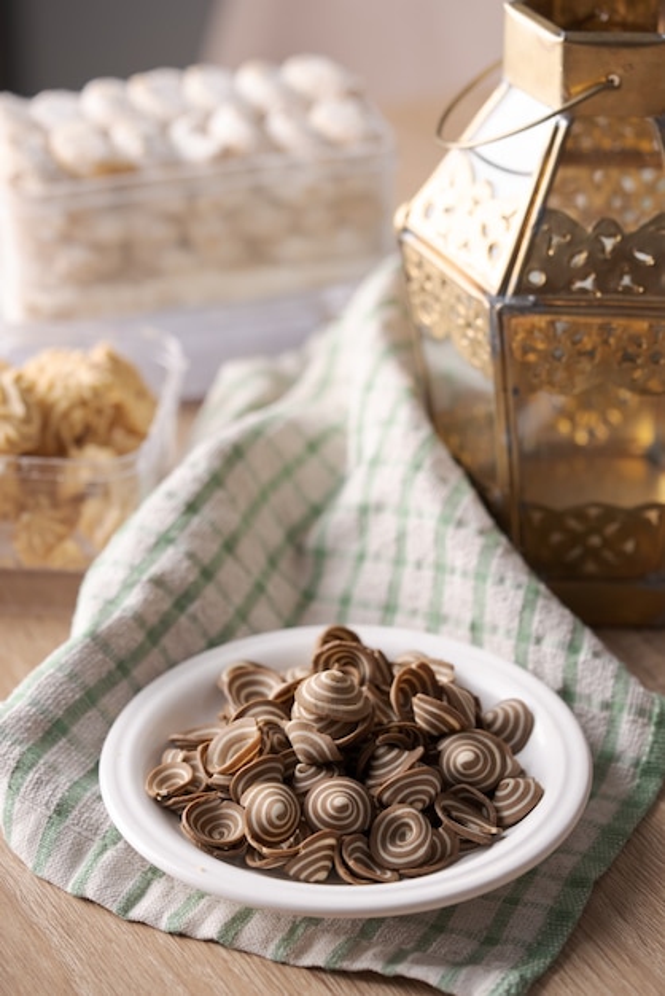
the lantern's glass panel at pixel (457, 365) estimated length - 123mm
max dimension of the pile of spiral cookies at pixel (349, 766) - 143mm
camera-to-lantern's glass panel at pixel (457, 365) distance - 1019mm
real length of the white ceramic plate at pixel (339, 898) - 189mm
